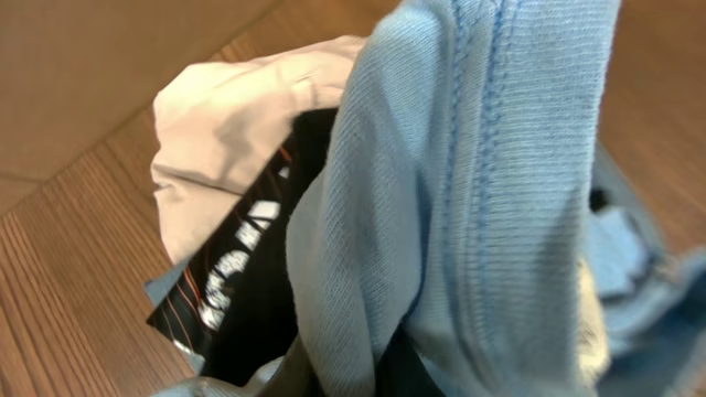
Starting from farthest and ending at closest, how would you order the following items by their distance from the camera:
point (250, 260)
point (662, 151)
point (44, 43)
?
1. point (662, 151)
2. point (44, 43)
3. point (250, 260)

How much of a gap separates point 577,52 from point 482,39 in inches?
0.81

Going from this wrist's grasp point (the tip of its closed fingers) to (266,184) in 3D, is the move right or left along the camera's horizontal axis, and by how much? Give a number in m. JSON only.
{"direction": "left", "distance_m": 0.052}

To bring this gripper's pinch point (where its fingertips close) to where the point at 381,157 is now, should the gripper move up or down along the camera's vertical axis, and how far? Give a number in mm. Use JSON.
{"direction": "up", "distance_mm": 43}

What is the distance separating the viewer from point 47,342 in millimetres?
321

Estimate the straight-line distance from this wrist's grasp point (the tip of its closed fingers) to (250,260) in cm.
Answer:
12.7

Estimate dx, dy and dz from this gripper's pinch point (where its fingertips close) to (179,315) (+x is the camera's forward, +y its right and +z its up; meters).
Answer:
(0.124, -0.107, -0.038)

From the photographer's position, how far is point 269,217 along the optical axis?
210 millimetres

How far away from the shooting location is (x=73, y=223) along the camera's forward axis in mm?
337

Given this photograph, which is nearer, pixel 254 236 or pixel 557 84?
pixel 557 84

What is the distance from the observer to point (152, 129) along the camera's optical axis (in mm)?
343

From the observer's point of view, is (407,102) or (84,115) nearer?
(407,102)

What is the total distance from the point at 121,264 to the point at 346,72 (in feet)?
0.87

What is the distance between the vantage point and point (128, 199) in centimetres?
33.5

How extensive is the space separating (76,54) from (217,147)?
0.12 metres

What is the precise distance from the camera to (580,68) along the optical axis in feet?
0.24

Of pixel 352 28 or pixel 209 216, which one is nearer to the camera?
pixel 209 216

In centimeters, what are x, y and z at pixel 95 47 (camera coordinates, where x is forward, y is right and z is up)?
(27.1, -19.8, 11.6)

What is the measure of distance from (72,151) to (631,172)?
506mm

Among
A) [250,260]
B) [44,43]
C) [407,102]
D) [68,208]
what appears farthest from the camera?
[68,208]

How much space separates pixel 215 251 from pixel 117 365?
19.4cm

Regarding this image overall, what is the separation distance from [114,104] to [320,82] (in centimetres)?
19.9

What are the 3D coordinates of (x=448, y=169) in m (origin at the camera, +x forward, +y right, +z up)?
(0.082, 0.021, 0.007)

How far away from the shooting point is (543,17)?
0.07 metres

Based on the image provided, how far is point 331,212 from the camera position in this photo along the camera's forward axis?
7.6 centimetres

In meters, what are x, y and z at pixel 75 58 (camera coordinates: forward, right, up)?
(0.268, -0.211, 0.106)

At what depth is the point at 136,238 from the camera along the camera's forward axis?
329 millimetres
